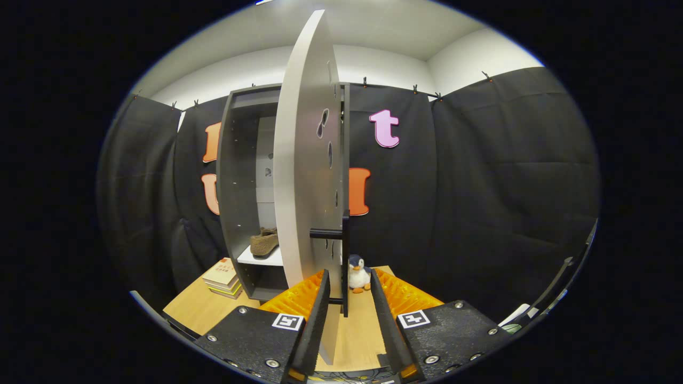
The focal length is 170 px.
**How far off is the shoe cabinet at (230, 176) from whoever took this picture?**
46.0cm.

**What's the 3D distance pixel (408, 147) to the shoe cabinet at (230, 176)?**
97.8cm.

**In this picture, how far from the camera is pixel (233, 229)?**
47.2cm.

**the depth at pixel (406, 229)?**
107.7cm.

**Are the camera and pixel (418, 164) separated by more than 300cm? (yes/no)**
No.

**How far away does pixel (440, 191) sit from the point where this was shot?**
104.6cm.

